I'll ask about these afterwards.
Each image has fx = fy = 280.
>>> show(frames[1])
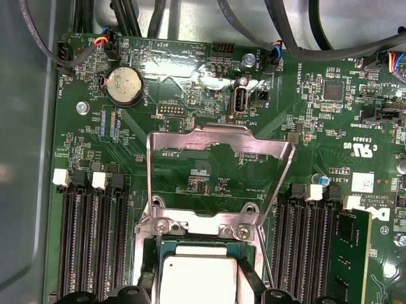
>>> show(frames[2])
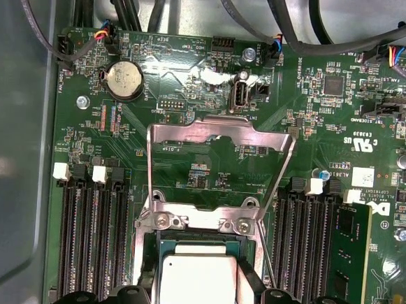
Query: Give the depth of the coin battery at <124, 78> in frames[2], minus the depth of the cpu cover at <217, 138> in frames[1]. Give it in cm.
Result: 5 cm.
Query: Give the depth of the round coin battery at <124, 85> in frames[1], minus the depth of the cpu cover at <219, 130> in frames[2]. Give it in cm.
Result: 4 cm.
